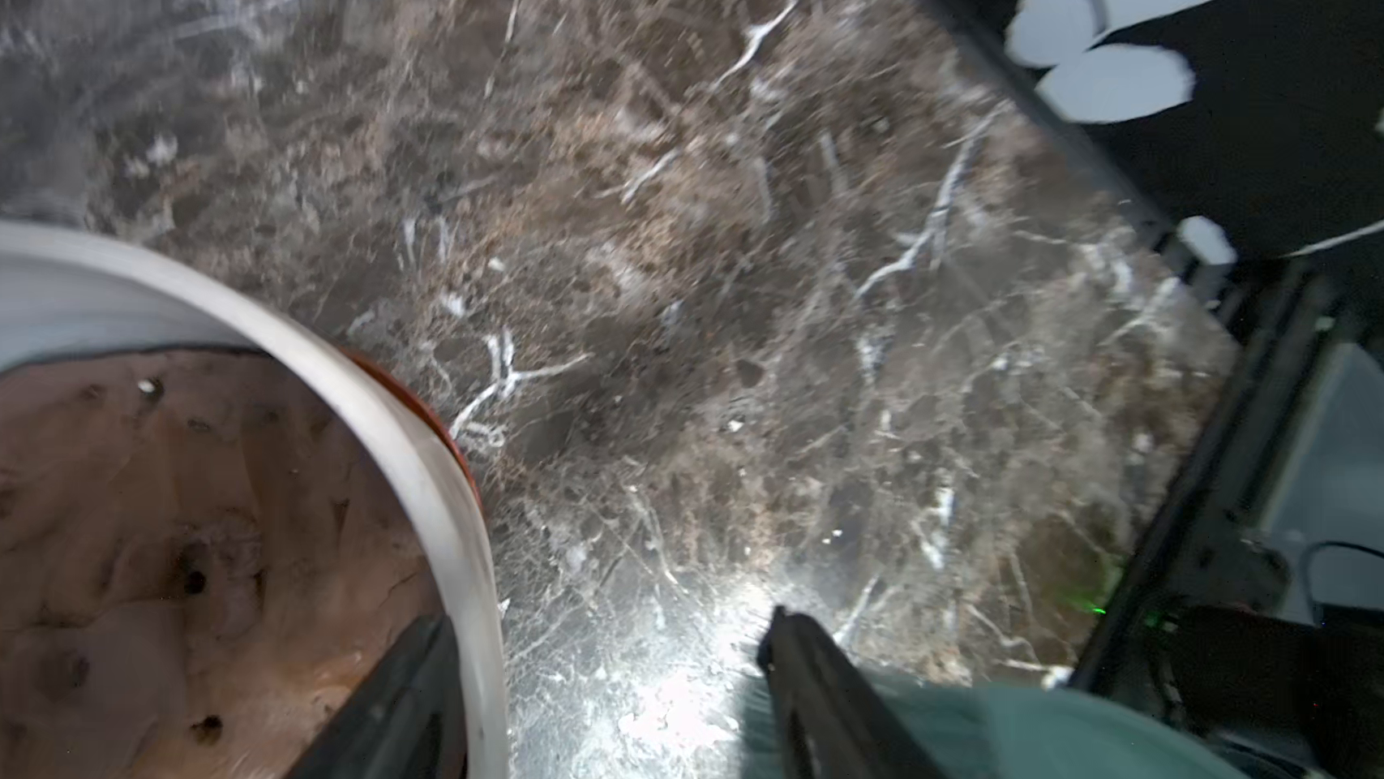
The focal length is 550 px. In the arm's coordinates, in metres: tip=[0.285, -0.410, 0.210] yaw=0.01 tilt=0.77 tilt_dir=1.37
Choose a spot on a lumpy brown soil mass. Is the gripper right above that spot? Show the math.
Lumpy brown soil mass: at (135, 561)
Going straight down, the gripper lands at: (537, 548)
Gap right in the picture ≈ -0.116 m
Gap up in the picture ≈ 0.007 m (as if seen from straight overhead; perspective puts the point's pixel below the landing spot)
Picture right, in the arm's axes = (cos(yaw), sin(yaw)) = (cos(0.01), sin(0.01)) = (1.000, 0.010)
Picture up, in the arm's axes = (-sin(yaw), cos(yaw)) = (-0.010, 1.000)
Move = gap right × picture right + gap up × picture up = -0.116 × (1.000, 0.010) + 0.007 × (-0.010, 1.000) = (-0.116, 0.006) m
Goal = tip + move = (0.285, -0.410) + (-0.116, 0.006) = (0.169, -0.404) m
Distance to move = √((-0.116)² + 0.006²) = 0.116 m
Lined up (within 0.02 m)? 0.116 ≥ 0.02, so no
